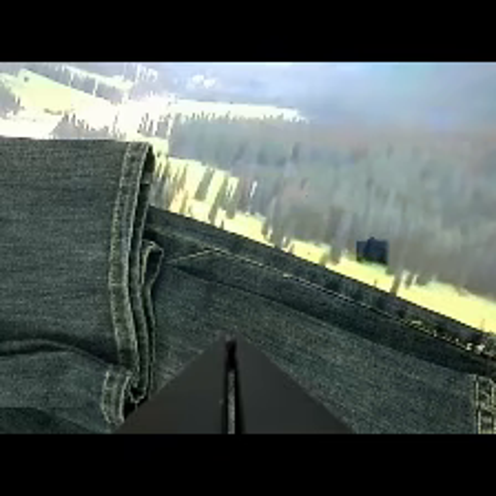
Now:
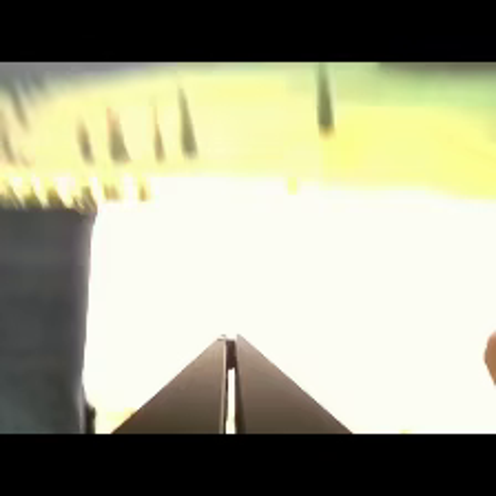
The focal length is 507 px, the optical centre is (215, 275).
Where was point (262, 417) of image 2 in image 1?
on the gripper
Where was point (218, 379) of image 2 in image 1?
moved
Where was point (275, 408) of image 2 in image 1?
on the gripper
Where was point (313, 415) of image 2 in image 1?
on the gripper
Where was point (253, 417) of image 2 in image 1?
on the gripper
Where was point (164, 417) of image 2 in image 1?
on the gripper
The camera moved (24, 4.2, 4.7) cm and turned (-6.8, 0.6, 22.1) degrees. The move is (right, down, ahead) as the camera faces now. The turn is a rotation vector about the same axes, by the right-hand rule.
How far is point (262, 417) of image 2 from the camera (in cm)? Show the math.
In image 1: it moves with the camera, so can't triangulate
Depth by eye ~ 11.5 cm
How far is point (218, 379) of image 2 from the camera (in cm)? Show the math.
In image 1: it moved, so can't triangulate
Depth by eye ~ 12.6 cm
